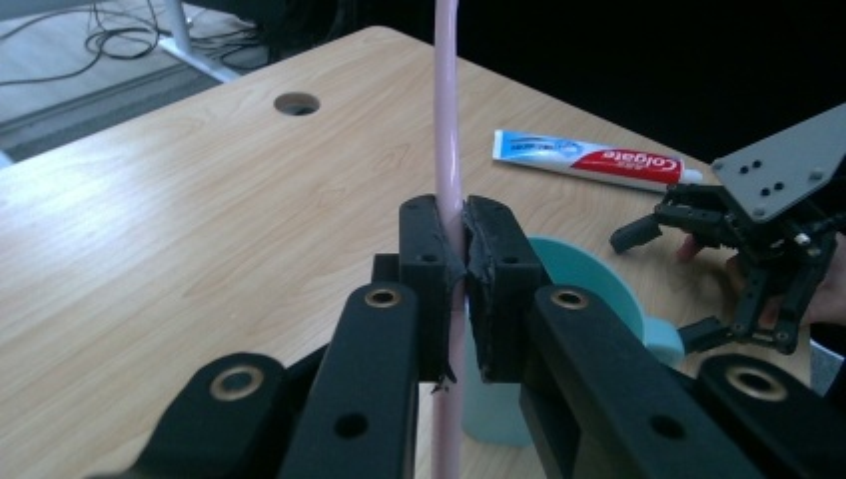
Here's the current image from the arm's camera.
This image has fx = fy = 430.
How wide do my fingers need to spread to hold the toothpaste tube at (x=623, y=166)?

3.5cm

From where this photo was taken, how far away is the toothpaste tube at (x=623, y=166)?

42.9cm

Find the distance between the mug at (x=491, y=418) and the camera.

22.4cm

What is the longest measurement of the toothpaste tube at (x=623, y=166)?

20.8cm

